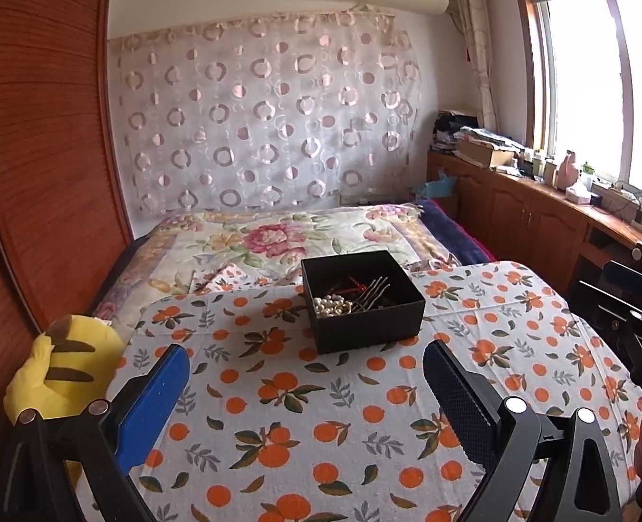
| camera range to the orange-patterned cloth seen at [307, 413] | 0.255 m |
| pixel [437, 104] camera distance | 2.009 m |
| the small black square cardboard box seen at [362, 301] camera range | 0.359 m |
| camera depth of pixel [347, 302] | 0.360 m |
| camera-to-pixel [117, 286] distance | 0.791 m |
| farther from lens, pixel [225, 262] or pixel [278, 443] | pixel [225, 262] |
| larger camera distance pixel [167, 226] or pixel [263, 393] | pixel [167, 226] |
